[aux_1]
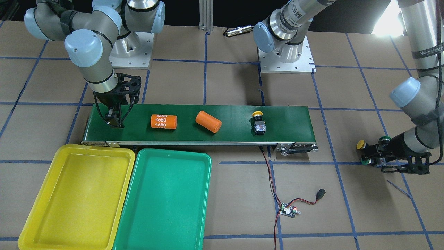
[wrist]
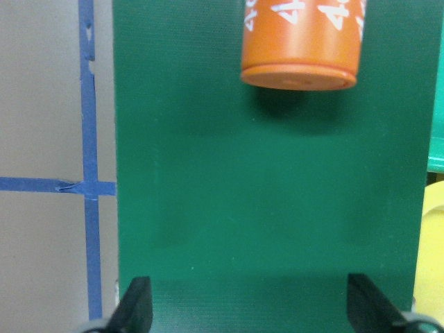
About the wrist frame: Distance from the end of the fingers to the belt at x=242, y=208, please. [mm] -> Roughly 37 mm
